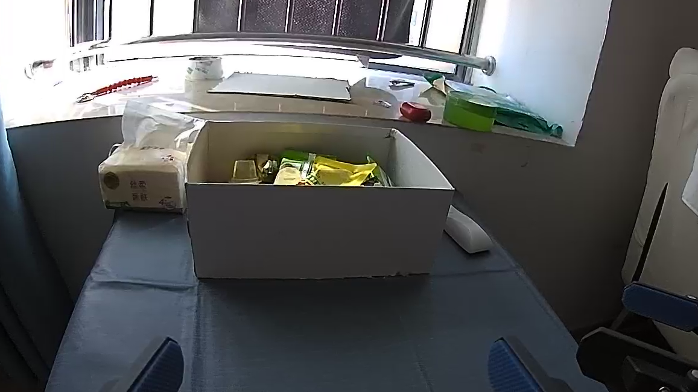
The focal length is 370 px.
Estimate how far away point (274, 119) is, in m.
0.558
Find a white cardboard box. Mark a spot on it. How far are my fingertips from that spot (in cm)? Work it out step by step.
Where the fingertips would meet: pixel (336, 328), depth ≈ 13.1 cm
White cardboard box: pixel (249, 231), depth ≈ 37.5 cm
Ahead = object depth - fingertip depth = 37.5 - 13.1 = 24.4 cm
Right of the fingertips ≈ -9.0 cm
Down from the fingertips ≈ -3.5 cm
Total distance = √(ahead² + right² + down²) = √(24.4² + (-9.0)² + (-3.5)²) = 26.2 cm
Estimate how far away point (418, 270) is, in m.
0.447
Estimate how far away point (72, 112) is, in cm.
51.8
